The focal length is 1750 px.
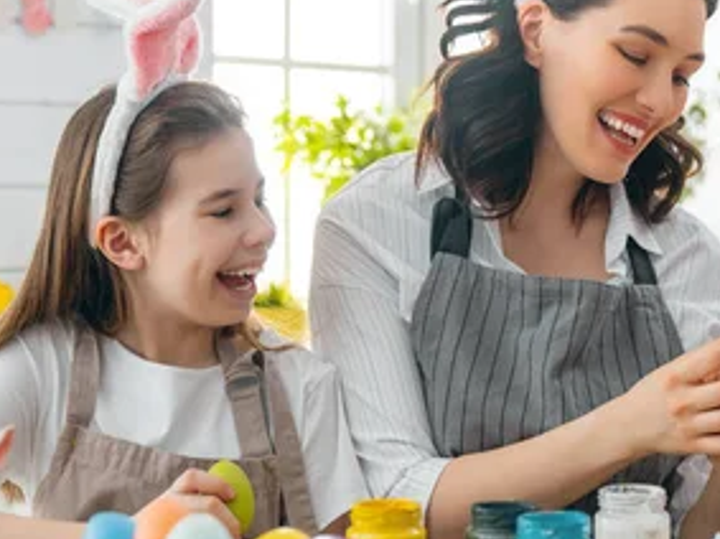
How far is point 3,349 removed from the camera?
1.99m

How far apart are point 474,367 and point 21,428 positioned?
51cm

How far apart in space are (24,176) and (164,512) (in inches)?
89.6

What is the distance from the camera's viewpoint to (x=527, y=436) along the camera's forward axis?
2.04 meters

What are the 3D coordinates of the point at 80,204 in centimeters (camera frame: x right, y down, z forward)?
(-32, -8, 206)

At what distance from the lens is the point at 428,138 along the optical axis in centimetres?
219

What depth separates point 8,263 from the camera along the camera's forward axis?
3498 millimetres

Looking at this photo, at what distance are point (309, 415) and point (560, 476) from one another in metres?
0.33

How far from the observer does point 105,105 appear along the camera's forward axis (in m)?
2.06

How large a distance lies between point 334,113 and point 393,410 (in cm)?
224

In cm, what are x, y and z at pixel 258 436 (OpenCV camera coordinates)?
(-12, 19, 202)

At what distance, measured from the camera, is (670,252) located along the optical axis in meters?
2.21

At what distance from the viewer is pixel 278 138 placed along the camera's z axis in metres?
4.03

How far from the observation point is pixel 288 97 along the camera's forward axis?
164 inches

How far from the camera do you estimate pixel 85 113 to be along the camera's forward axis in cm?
206

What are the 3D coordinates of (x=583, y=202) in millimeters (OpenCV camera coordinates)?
(284, -86, 2213)

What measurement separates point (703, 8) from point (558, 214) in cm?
32

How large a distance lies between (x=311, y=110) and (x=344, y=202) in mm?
2086
